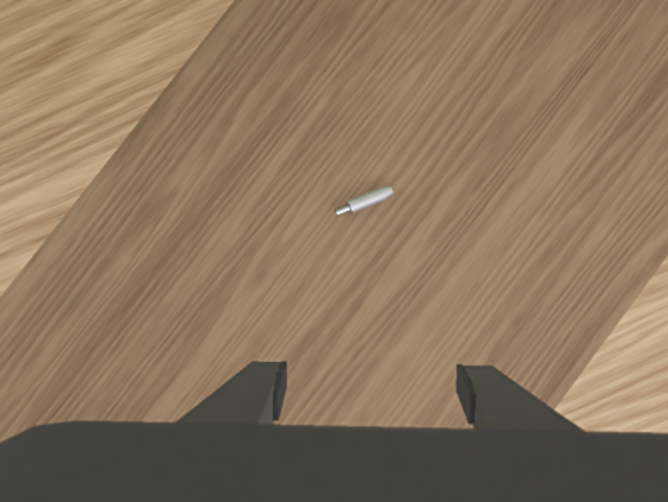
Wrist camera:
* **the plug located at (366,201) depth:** 45.5 centimetres
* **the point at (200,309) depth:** 45.9 centimetres
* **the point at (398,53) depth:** 47.0 centimetres
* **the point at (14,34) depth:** 46.6 centimetres
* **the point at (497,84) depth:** 47.1 centimetres
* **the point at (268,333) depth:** 45.9 centimetres
